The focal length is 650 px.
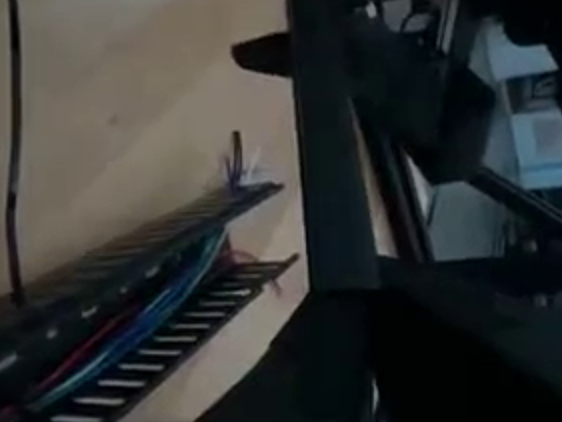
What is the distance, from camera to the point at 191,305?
1.175 feet

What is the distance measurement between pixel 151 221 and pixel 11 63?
111 millimetres

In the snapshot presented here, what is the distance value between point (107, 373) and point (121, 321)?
1.43 inches

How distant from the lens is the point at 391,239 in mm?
735

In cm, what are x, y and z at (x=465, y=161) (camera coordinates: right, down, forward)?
(7.6, -2.1, 26.3)

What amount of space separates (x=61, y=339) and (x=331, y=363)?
0.23 meters

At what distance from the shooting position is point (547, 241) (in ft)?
2.34

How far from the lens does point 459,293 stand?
85 mm

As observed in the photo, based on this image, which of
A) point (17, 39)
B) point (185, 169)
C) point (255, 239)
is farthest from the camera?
point (255, 239)

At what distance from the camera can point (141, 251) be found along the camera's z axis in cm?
32.0

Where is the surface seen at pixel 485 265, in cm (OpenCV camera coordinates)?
(23.4, 6.2, 73.7)

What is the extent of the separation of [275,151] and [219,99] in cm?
8.1

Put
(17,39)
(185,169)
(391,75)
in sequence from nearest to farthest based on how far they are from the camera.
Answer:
(391,75)
(17,39)
(185,169)

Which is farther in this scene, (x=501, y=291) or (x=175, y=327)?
(x=501, y=291)

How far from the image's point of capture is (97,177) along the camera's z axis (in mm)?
315

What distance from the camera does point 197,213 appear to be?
37.7cm

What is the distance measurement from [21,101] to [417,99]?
0.538 ft

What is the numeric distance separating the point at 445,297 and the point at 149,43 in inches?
12.24

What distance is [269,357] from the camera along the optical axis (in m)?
0.07

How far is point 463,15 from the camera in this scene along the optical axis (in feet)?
0.78

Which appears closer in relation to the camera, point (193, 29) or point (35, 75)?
point (35, 75)

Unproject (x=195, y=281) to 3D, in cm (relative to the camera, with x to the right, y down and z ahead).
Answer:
(-4.8, 3.9, 37.0)
